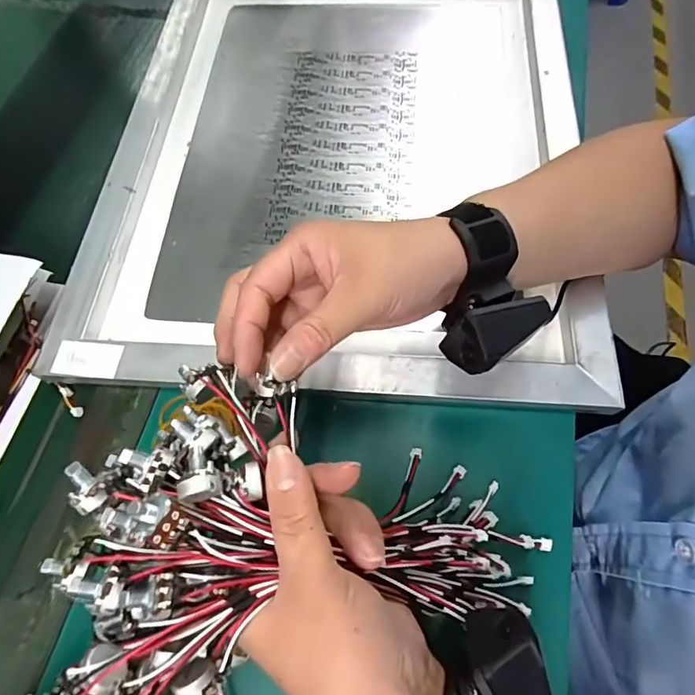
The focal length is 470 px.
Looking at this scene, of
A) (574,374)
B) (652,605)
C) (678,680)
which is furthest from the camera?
(574,374)

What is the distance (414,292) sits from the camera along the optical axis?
233 mm

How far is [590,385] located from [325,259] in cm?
21.0

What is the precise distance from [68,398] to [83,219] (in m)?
0.164

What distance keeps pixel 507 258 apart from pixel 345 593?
0.603ft

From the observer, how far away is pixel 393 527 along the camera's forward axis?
0.832ft

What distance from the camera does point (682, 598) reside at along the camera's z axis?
21.9 cm

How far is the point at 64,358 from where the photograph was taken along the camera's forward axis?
1.159 feet

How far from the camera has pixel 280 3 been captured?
0.520 m

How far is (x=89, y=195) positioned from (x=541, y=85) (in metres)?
0.443

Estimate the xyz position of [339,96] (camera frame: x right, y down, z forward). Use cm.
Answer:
(-0.7, -25.6, 46.2)

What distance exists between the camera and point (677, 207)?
293 mm

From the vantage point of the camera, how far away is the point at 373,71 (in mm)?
472

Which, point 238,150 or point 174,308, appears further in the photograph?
point 238,150

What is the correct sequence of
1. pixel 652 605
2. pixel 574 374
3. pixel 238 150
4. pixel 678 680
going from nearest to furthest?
1. pixel 678 680
2. pixel 652 605
3. pixel 574 374
4. pixel 238 150

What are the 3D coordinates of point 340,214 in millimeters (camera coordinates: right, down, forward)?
(-5, -119, 409)

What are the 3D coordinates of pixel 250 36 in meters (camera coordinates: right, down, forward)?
(-0.108, -0.348, 0.508)

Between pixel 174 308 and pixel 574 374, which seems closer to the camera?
pixel 574 374

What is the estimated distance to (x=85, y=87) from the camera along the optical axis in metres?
0.678

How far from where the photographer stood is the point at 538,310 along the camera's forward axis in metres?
0.273

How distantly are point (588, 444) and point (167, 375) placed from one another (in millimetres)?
402

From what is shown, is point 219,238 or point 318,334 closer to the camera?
point 318,334

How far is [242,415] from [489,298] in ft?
0.480
